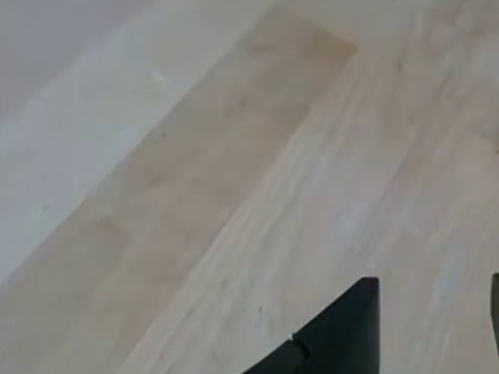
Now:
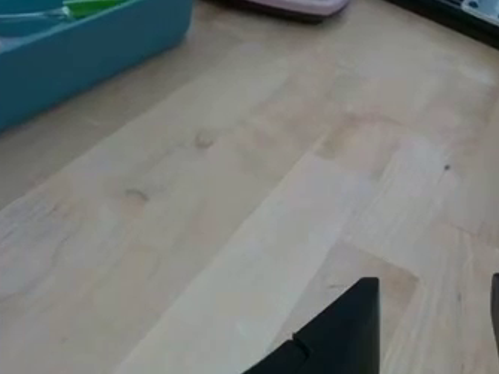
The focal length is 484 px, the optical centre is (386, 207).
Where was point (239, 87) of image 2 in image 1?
out of view
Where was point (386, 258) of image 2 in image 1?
[324, 27]
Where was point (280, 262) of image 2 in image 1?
[207, 23]
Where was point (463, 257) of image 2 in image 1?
[410, 31]
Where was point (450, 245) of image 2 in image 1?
[397, 20]
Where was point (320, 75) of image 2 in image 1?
out of view
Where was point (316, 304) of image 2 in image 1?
[242, 61]
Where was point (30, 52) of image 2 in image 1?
out of view
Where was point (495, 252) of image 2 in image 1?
[446, 30]
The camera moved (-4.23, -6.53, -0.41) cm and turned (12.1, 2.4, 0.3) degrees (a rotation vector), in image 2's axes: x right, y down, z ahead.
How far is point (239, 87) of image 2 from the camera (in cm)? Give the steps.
In image 1: out of view, so can't triangulate
Depth by eye ≈ 32.5 cm
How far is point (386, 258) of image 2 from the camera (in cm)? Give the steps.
In image 1: (324, 27)
Lens distortion: small
Corrected for the turn = (324, 27) rotated by (-12.1, -2.4, -0.3) degrees = (306, 136)
Parallax in y = 136 - 258 = -122 px
Pixels from centre = 136 - 207 = -71 px
Depth = (focal length * move down - pixels from centre * move ahead) / parallax = (484 * (-6.53) - (-71) * (-0.41)) / (-122) = (-3160.52 - 29.11) / (-122) = -3189.63 / (-122) = 26.1 cm
